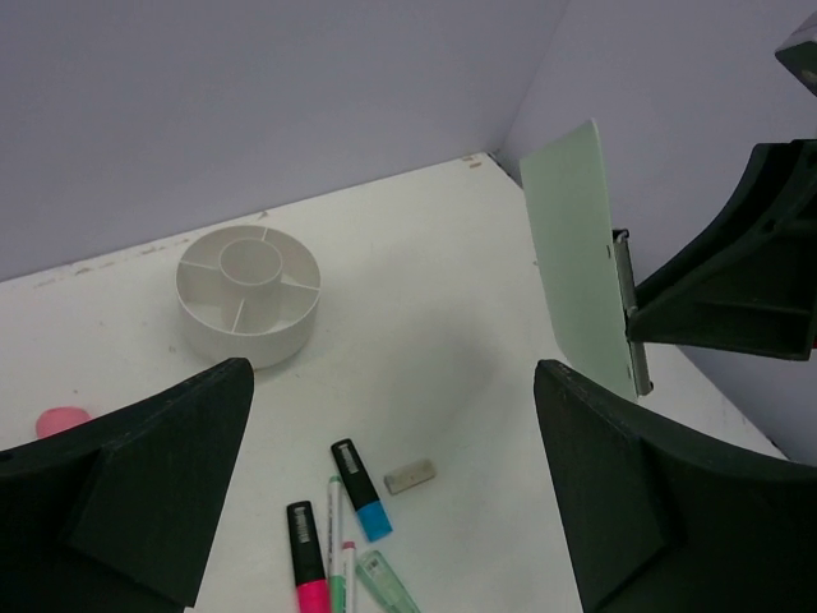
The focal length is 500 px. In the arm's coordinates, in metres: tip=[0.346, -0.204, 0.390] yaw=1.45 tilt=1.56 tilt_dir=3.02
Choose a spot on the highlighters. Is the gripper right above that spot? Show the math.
Highlighters: pixel (361, 489)
Spot straight below the gripper: (300, 593)
Gap right in the image ~ 0.048 m
Gap up in the image ~ 0.093 m
Image right, in the arm's axes = (cos(yaw), sin(yaw)) = (cos(1.45), sin(1.45)) = (0.121, 0.993)
Image up, in the arm's axes = (-sin(yaw), cos(yaw)) = (-0.993, 0.121)
Move = gap right * image right + gap up * image up = 0.048 * (0.121, 0.993) + 0.093 * (-0.993, 0.121) = (-0.087, 0.059) m
Target = tip + move = (0.346, -0.204) + (-0.087, 0.059) = (0.259, -0.145) m
Distance to move = sqrt((-0.087)**2 + 0.059**2) = 0.105 m
Lined up (within 0.02 m)? 0.105 >= 0.02, so no
